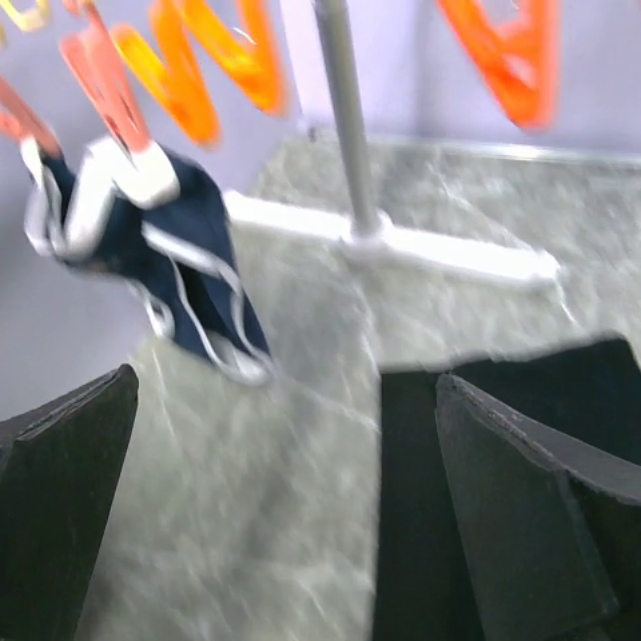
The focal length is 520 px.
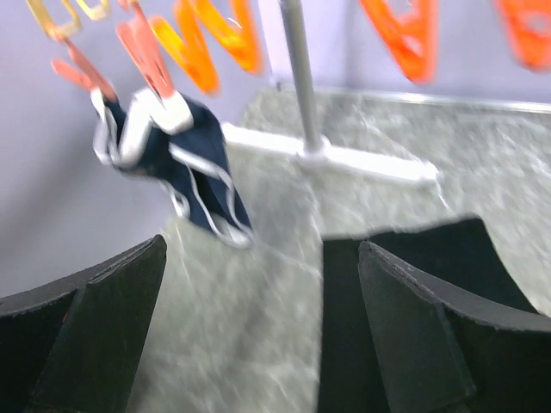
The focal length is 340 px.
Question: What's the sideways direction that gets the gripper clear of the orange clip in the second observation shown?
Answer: left

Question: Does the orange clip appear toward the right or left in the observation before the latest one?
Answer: right

